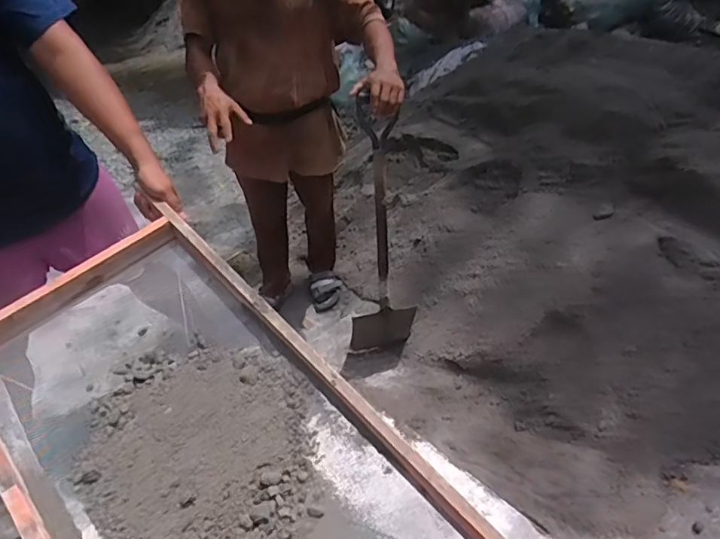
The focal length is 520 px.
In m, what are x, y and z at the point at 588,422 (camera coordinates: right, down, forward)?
(0.725, 0.486, 1.665)

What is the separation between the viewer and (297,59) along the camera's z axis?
1459mm

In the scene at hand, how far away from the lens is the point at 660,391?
1.679 m

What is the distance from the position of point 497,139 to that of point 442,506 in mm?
1659

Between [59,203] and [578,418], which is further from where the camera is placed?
[578,418]

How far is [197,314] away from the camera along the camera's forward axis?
6.105 feet

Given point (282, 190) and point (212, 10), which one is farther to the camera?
point (282, 190)

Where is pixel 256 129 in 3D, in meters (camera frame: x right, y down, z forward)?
(-0.308, -0.417, 1.559)

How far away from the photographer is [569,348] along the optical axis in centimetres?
172.1

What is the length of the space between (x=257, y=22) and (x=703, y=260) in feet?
5.032

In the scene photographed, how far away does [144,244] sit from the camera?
3.304 ft

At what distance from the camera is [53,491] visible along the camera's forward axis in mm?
762

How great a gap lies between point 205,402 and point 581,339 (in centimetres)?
128.5

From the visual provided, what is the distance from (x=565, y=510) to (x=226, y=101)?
145.7 centimetres

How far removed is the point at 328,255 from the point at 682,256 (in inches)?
49.42

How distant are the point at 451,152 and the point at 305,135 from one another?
844mm

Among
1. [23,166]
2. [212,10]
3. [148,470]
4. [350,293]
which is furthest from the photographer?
[350,293]

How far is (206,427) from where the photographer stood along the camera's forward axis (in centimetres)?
82.9

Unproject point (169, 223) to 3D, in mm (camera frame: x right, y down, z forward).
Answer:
(-372, -91, 1027)

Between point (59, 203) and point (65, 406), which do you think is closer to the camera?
point (65, 406)

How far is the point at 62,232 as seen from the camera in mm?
1301

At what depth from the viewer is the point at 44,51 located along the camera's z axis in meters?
1.058

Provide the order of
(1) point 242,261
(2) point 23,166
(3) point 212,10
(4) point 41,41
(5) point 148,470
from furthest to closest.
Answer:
(1) point 242,261
(3) point 212,10
(2) point 23,166
(4) point 41,41
(5) point 148,470
